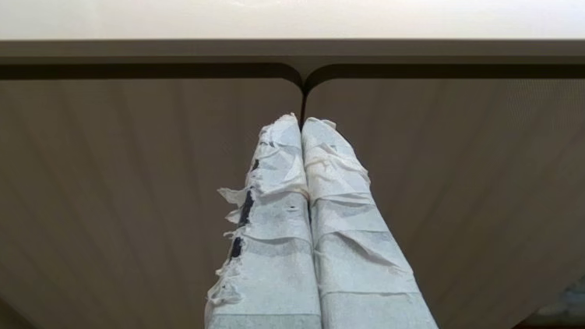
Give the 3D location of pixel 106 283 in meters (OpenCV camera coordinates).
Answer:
(-0.266, 0.169, 0.700)

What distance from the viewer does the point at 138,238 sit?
0.585 metres

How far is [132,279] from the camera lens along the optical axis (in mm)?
690

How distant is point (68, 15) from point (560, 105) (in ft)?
1.260

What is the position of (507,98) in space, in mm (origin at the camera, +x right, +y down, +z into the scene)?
(167, -51, 407)

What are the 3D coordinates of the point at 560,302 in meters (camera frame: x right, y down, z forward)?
(0.494, 0.256, 0.966)

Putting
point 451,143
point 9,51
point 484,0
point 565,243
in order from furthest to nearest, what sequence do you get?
1. point 565,243
2. point 451,143
3. point 484,0
4. point 9,51

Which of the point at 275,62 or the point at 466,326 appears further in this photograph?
the point at 466,326

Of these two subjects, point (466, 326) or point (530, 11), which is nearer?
point (530, 11)

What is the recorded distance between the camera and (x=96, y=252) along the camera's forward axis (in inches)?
24.22

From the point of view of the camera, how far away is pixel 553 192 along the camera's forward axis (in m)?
0.532

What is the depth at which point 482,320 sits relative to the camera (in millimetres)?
880

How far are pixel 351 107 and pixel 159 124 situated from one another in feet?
0.517

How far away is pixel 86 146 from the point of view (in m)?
0.434

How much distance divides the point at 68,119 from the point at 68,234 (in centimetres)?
22.1

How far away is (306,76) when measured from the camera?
39.0 cm

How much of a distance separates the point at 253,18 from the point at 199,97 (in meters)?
0.075

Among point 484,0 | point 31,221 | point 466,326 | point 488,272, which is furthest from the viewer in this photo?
point 466,326

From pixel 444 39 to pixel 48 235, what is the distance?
481mm

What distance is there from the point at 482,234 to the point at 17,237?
1.800 feet

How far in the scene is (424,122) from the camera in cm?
42.7

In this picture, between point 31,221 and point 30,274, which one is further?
point 30,274

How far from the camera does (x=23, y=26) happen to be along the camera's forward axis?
0.343 meters
